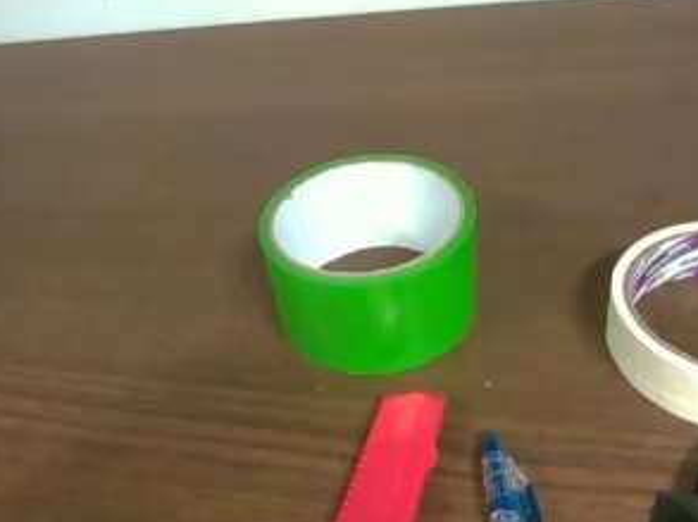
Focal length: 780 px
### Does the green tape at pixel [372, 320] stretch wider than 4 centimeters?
Yep

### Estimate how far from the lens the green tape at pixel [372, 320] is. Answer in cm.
Roughly 30.0 centimeters

